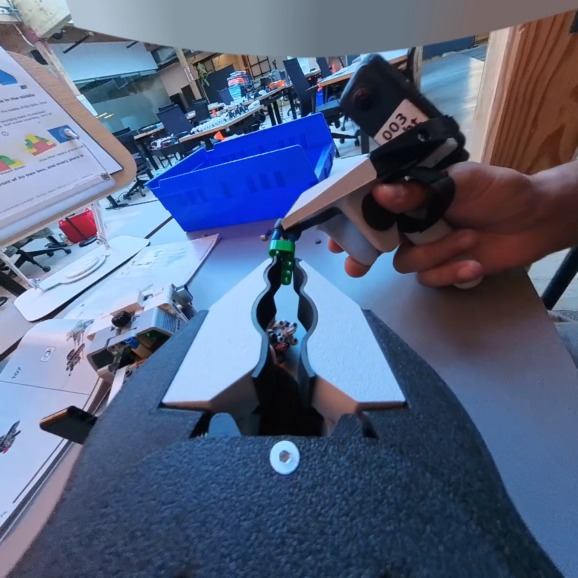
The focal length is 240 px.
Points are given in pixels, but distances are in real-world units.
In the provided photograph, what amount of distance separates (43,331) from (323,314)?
38.2 centimetres

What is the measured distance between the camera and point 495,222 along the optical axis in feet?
0.555

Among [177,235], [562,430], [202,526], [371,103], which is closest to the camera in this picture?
[202,526]

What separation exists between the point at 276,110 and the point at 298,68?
1.705 m

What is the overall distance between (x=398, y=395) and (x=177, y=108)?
4282 millimetres

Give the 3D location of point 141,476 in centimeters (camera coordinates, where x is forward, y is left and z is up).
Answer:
(4.7, 2.9, -3.6)

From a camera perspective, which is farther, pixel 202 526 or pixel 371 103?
pixel 371 103

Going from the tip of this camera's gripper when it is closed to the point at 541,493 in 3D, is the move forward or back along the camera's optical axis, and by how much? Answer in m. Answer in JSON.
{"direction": "back", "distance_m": 0.039}

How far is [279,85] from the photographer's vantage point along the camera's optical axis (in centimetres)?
387.9

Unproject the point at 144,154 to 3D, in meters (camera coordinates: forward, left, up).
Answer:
(4.220, 2.517, 2.334)

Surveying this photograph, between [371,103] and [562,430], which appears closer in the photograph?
[562,430]

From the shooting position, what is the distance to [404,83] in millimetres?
192

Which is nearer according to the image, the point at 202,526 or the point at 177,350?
the point at 202,526

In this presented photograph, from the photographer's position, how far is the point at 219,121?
10.028ft

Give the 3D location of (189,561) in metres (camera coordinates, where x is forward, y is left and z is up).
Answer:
(0.038, 0.016, -0.042)

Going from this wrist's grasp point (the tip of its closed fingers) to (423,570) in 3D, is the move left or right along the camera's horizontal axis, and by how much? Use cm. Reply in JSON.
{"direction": "right", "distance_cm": 2.1}

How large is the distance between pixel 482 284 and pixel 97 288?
20.55 inches

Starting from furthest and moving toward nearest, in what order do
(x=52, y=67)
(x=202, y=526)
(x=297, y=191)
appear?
(x=52, y=67) → (x=297, y=191) → (x=202, y=526)

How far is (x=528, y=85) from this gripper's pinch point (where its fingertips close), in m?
0.696

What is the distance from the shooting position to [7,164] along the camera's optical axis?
0.334 metres

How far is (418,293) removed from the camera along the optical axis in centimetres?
21.8

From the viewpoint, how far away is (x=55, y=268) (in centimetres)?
277.3

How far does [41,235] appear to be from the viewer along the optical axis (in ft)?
8.921

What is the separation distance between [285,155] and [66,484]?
0.389 metres

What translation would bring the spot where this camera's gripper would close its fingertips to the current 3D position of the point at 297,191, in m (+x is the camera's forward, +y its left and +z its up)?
(0.213, -0.012, 0.132)

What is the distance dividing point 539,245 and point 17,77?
0.680 meters

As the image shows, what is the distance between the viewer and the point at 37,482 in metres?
0.183
